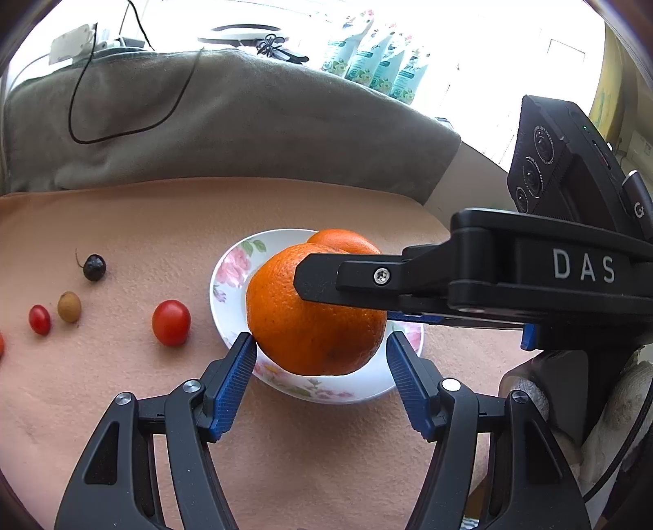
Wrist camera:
distance camera point [120, 163] around 220 mm
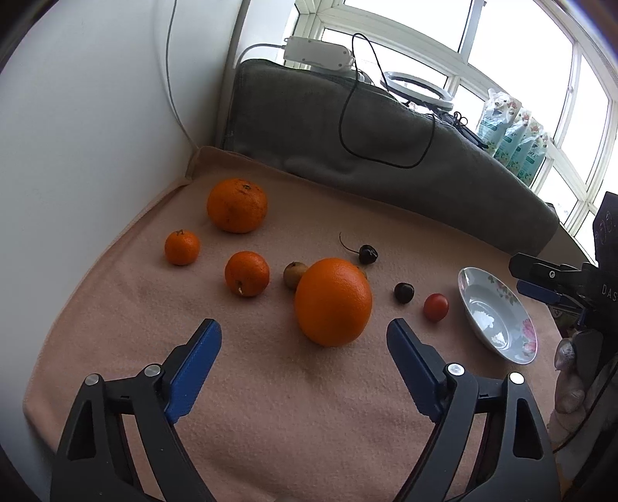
distance camera point [234, 356] around 166 mm
